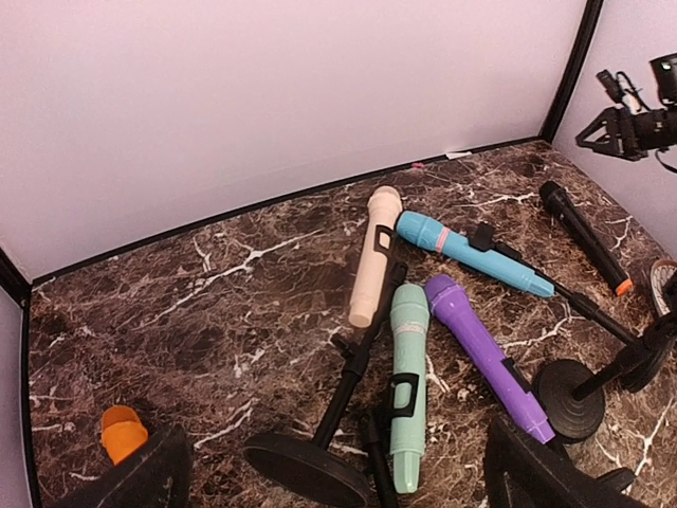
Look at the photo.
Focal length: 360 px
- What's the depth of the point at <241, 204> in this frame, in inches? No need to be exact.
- 22 in.
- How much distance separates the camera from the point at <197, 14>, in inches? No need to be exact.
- 13 in.
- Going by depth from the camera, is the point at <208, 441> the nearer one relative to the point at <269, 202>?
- Yep.
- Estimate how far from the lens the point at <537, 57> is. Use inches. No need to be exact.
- 24 in.
